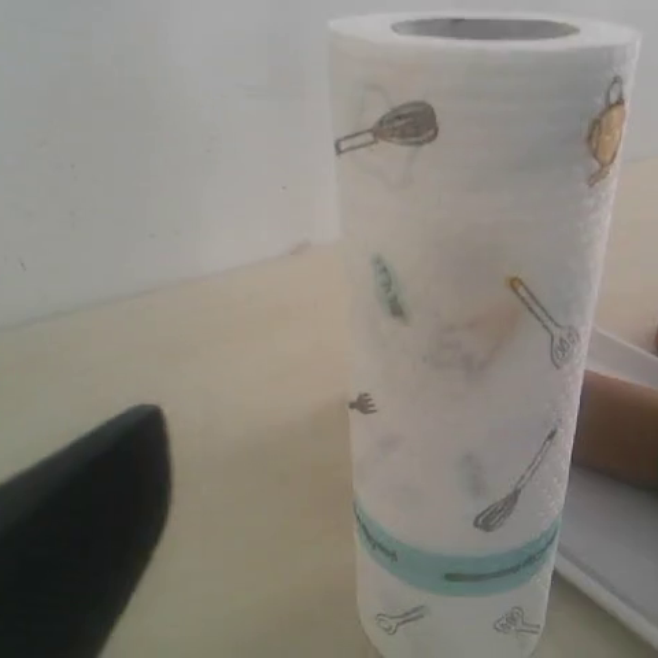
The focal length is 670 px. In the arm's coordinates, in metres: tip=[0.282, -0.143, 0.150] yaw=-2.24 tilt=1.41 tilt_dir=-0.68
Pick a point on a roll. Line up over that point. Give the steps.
Roll: at (476, 344)
Where the gripper would land: below the picture
Gap right in the picture ~ 0.014 m
Gap up in the picture ~ 0.066 m
Picture right, in the arm's axes = (cos(yaw), sin(yaw)) = (cos(-2.24), sin(-2.24)) = (-0.620, -0.784)
Picture up, in the arm's axes = (-sin(yaw), cos(yaw)) = (0.784, -0.620)
Move = gap right * picture right + gap up * picture up = 0.014 * (-0.620, -0.784) + 0.066 * (0.784, -0.620) = (0.043, -0.052) m
Target = tip + move = (0.282, -0.143) + (0.043, -0.052) = (0.325, -0.195) m
Distance to move = sqrt(0.043**2 + (-0.052)**2) = 0.067 m
Already lined up (within 0.02 m)? 0.067 >= 0.02, so no
